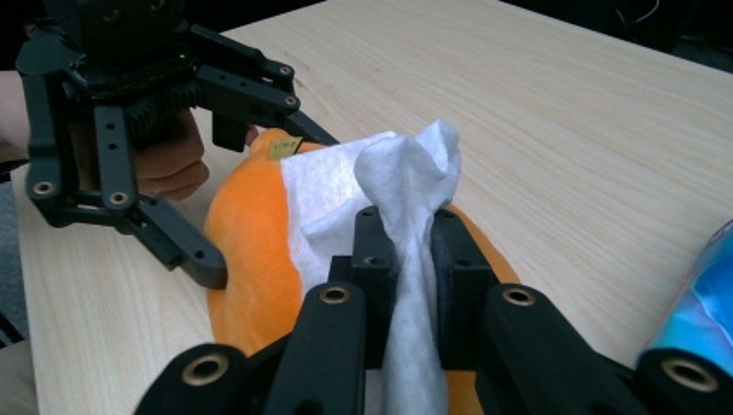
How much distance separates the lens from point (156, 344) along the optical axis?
20.7 cm

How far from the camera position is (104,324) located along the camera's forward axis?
0.217m

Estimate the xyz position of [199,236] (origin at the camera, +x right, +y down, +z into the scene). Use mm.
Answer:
(-62, 11, 140)

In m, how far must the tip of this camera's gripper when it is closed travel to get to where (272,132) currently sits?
0.101

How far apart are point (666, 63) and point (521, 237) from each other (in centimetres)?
30.8

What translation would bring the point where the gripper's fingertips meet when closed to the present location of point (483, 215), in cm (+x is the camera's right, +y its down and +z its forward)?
(7.2, -0.1, 14.6)

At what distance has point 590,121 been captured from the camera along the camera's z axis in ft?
1.070

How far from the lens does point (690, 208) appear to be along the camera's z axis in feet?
0.833

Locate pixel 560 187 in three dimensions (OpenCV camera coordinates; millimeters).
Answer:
(143, -14, 274)

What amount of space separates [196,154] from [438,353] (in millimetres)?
178

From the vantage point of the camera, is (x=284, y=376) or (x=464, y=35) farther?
(x=464, y=35)

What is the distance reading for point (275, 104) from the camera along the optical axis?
0.599ft

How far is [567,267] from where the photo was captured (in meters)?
0.227

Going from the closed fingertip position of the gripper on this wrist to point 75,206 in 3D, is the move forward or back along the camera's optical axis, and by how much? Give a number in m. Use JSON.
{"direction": "forward", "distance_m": 0.025}

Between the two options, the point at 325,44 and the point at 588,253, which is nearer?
the point at 588,253

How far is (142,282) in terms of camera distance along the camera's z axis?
23.5cm

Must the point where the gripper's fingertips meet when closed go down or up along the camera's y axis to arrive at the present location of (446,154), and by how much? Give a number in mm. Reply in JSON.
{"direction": "up", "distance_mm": 21}

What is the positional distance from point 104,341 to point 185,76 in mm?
154

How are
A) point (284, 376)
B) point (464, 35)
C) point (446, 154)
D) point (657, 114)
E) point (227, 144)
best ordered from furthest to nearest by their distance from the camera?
point (464, 35)
point (657, 114)
point (227, 144)
point (446, 154)
point (284, 376)

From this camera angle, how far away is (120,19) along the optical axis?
15.6 centimetres

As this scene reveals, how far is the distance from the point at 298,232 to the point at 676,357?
0.086 meters

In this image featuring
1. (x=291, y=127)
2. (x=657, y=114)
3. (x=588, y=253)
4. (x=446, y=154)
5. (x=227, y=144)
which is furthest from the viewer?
(x=657, y=114)

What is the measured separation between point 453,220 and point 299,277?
0.044m

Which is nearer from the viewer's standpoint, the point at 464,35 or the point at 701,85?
the point at 701,85

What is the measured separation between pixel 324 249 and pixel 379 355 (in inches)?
1.45

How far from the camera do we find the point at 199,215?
0.895ft

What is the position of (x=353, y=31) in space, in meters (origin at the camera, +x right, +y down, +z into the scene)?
(-0.016, -0.225, 0.481)
